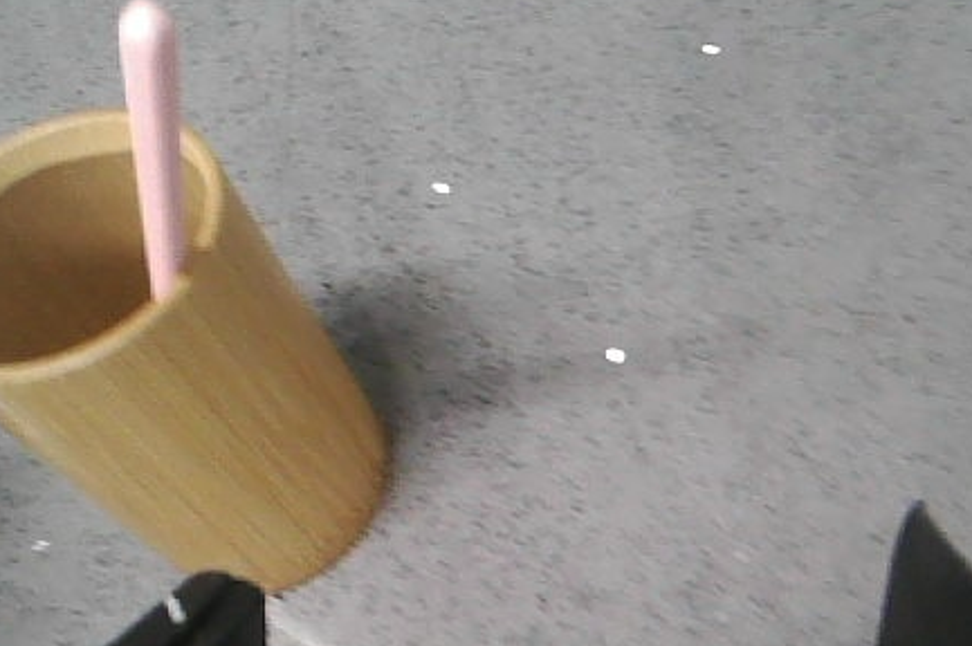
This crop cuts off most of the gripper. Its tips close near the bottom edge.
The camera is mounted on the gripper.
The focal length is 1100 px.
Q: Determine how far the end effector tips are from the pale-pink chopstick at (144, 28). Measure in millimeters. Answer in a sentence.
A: The straight-line distance between the gripper tips and the pale-pink chopstick at (144, 28) is 128 mm.
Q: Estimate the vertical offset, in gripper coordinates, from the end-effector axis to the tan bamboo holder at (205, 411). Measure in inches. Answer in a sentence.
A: For the arm to point straight at the tan bamboo holder at (205, 411), its up/down shift in the gripper's frame is 1.6 in down.
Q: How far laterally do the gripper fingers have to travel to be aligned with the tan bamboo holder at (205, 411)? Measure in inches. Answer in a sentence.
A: Measured left/right from the fingertips, the tan bamboo holder at (205, 411) sits 3.4 in to the left.
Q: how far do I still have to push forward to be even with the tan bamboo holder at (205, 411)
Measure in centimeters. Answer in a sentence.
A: To be level with the tan bamboo holder at (205, 411), the gripper must still advance 14.8 cm.
